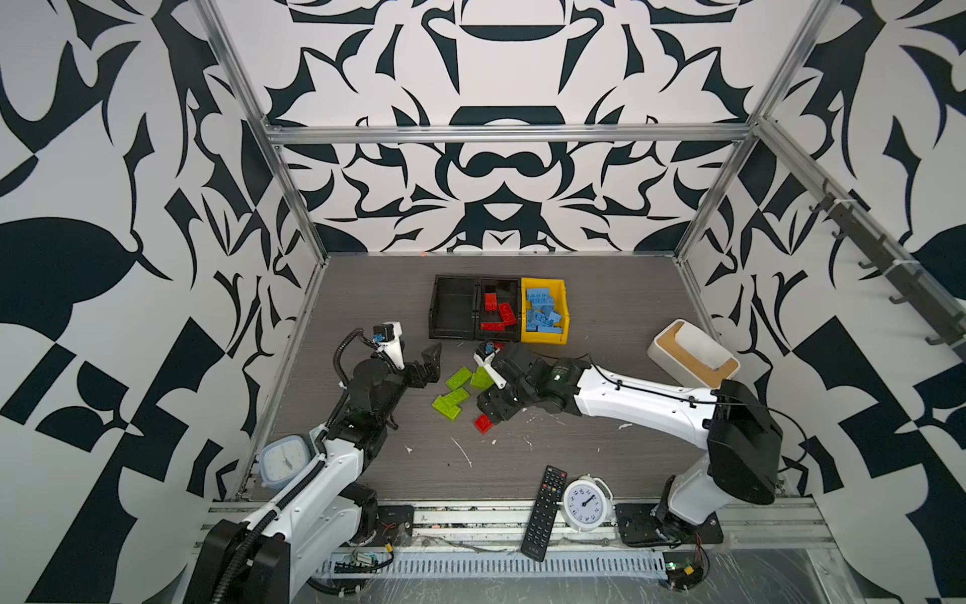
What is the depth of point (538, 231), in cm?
123.5
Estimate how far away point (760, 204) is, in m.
0.938
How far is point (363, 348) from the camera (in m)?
0.696
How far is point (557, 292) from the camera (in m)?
1.084
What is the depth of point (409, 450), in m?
0.853
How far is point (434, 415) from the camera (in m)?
0.902
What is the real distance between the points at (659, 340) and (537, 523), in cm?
53.1
